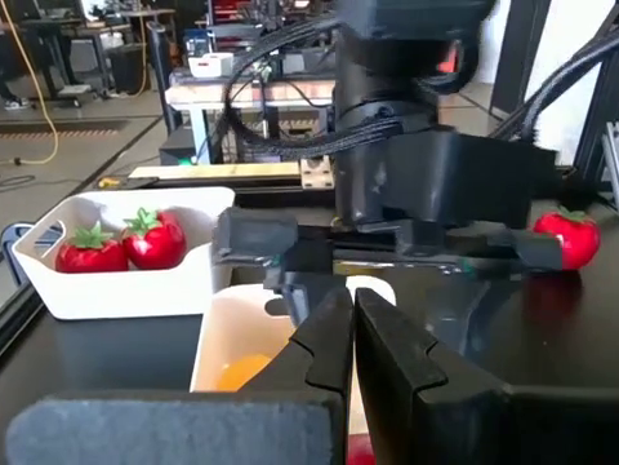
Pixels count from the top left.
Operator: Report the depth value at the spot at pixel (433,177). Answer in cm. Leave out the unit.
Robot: 16.0
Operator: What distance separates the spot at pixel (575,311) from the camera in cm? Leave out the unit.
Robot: 40.2
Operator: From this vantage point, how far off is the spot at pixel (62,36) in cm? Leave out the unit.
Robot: 467.7
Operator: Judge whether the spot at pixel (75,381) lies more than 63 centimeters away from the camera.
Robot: no
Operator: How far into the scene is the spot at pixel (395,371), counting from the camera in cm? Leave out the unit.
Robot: 6.8
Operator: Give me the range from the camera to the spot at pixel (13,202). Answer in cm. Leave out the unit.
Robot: 283.4
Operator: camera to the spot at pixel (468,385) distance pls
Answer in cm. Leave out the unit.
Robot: 5.8
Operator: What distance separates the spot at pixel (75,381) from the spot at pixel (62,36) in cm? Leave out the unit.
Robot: 552.4
